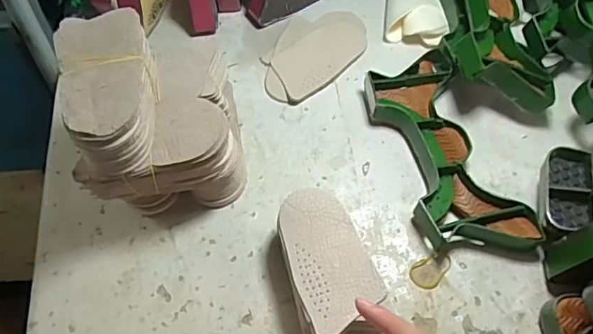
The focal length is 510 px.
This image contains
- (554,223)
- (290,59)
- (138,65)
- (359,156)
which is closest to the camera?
(138,65)

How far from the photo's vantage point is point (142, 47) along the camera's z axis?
486 millimetres

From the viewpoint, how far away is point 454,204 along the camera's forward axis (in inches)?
22.27

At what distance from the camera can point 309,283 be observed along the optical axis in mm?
474

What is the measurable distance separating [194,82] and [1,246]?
87.1cm

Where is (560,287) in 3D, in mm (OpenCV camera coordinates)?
(265, 121, 517)

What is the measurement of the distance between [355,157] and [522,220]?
0.194 metres

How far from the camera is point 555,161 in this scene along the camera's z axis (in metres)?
0.567

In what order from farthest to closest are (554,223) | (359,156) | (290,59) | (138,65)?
(290,59) → (359,156) → (554,223) → (138,65)

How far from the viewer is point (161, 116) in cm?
50.7

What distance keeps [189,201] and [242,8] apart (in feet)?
1.038

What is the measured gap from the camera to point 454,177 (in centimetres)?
57.5

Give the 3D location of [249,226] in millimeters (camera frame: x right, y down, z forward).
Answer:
(-53, 67, 570)

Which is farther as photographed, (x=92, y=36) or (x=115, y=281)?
(x=115, y=281)

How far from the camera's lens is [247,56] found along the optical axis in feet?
2.284

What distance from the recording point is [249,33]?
719 millimetres

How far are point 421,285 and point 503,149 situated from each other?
0.204 metres

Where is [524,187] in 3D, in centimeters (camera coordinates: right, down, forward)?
(26.0, 2.4, 58.8)

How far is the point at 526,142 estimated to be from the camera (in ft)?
2.038

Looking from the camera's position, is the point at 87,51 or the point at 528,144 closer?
the point at 87,51

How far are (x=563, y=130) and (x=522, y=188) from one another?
0.348ft

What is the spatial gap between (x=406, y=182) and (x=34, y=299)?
43.2 centimetres

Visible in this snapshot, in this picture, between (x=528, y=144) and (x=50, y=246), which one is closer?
(x=50, y=246)
